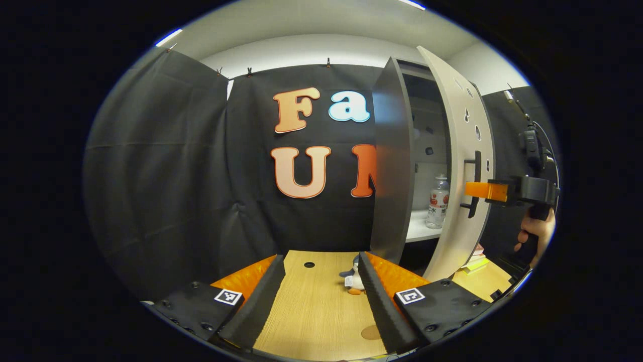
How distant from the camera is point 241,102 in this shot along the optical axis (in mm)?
831

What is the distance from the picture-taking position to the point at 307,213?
35.81 inches

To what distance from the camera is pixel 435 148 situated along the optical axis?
2.081 ft

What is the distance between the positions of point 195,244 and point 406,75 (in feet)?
3.925

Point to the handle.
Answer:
(477, 166)

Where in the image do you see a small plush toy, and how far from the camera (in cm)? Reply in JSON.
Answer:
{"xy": [354, 279], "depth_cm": 52.7}

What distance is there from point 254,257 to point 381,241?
2.690ft

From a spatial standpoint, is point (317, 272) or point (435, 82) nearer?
point (435, 82)

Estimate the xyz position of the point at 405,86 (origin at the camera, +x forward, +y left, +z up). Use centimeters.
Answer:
(33.7, -24.4, 31.3)

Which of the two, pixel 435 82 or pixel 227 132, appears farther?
pixel 227 132

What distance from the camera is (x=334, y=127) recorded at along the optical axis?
859 millimetres

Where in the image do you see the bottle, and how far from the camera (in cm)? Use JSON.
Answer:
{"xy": [438, 201], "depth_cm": 42.7}

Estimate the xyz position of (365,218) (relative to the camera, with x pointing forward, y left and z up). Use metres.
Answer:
(0.879, -0.259, -0.239)

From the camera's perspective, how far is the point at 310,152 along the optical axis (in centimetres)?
87.2

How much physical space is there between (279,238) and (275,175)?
18.33 inches

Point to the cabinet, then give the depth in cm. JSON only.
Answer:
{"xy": [397, 166], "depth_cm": 45.9}

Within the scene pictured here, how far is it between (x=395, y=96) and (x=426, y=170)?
44.0cm

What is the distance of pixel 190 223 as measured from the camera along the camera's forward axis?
554 millimetres

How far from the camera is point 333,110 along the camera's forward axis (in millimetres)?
857

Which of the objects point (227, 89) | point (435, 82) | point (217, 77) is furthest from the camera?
point (227, 89)

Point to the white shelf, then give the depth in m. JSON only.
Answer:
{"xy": [419, 229], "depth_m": 0.458}

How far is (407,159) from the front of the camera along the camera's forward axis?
0.383 metres

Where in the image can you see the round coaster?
(370,333)
